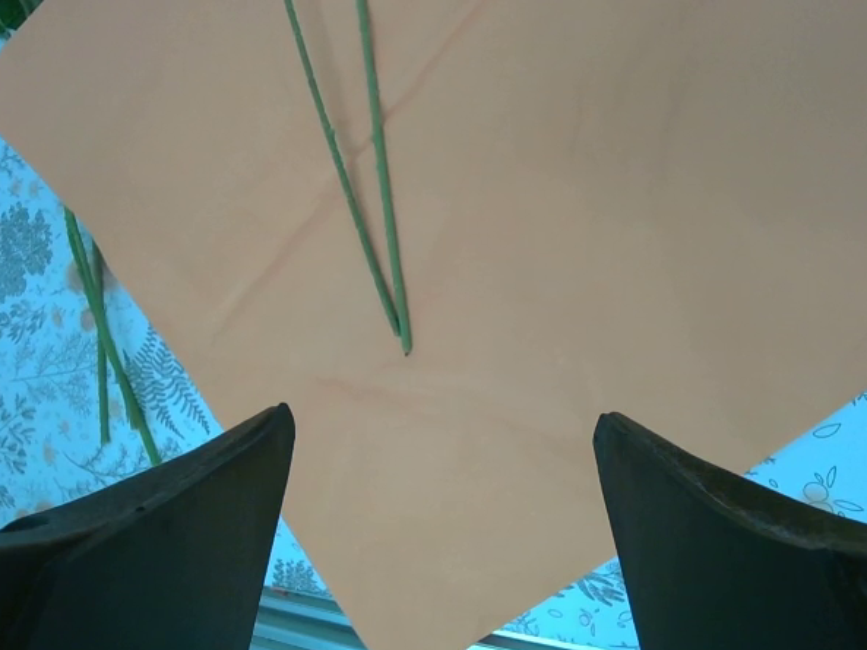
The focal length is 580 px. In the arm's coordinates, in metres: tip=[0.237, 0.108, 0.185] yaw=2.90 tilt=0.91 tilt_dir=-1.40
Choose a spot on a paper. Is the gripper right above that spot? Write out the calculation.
Paper: pixel (655, 203)
Spot straight below the gripper: (597, 366)
Offset right in the image ≈ 0.027 m
Offset up in the image ≈ 0.082 m
Image right, in the arm's axes = (cos(yaw), sin(yaw)) = (cos(2.90), sin(2.90)) = (-0.971, 0.239)
Image up, in the arm's axes = (-sin(yaw), cos(yaw)) = (-0.239, -0.971)
Move = offset right * image right + offset up * image up = 0.027 * (-0.971, 0.239) + 0.082 * (-0.239, -0.971) = (-0.046, -0.073) m
New position = tip + move = (0.237, 0.108) + (-0.046, -0.073) = (0.191, 0.035) m
Distance to move = sqrt((-0.046)^2 + (-0.073)^2) = 0.086 m
Lined up (within 0.02 m)? 0.086 >= 0.02, so no
